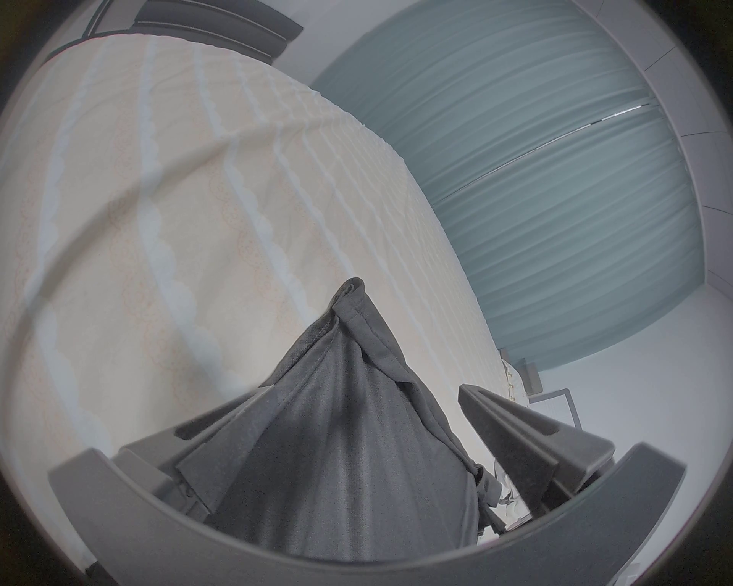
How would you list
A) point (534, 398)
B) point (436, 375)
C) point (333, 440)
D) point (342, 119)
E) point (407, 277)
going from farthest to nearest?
1. point (534, 398)
2. point (342, 119)
3. point (407, 277)
4. point (436, 375)
5. point (333, 440)

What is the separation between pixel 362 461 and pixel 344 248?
20.4 centimetres

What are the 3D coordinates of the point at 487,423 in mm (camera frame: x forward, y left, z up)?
(63, -49, -53)

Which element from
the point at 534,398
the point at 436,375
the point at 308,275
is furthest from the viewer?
the point at 534,398

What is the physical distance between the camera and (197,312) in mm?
90

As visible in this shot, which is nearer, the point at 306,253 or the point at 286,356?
the point at 286,356

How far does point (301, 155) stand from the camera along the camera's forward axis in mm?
225

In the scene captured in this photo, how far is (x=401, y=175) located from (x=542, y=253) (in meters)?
1.17

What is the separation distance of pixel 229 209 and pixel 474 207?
148.2 cm

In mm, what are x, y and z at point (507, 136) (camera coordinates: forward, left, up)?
(917, -944, 1038)

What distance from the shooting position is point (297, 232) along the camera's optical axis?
17.2cm

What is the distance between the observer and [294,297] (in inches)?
5.78

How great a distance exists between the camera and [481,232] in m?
1.25

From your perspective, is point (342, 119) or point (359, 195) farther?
point (342, 119)

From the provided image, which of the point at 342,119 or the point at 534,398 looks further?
the point at 534,398

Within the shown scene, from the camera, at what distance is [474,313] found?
2.733 ft

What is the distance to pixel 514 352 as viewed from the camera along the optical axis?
4.700ft

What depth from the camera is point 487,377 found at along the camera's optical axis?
60.5 cm

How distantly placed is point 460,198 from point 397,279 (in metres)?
1.28

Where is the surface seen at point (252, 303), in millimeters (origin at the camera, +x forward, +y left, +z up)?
(119, 74, -7)

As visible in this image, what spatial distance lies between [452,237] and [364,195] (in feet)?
4.04

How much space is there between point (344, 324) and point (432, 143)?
1553 millimetres

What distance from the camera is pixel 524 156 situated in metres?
0.92
